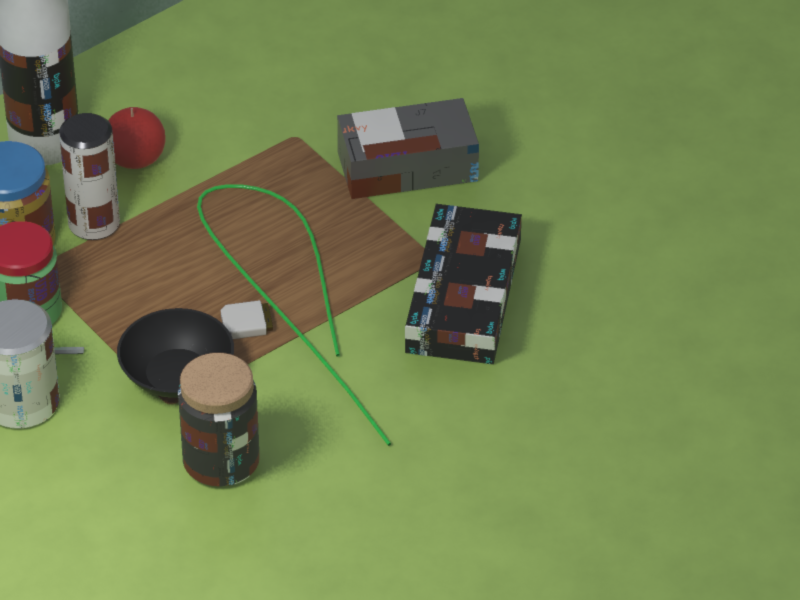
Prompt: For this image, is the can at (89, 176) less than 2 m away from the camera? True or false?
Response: false

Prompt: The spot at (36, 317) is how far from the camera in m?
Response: 3.0 m

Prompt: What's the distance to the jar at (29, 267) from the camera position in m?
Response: 3.0 m

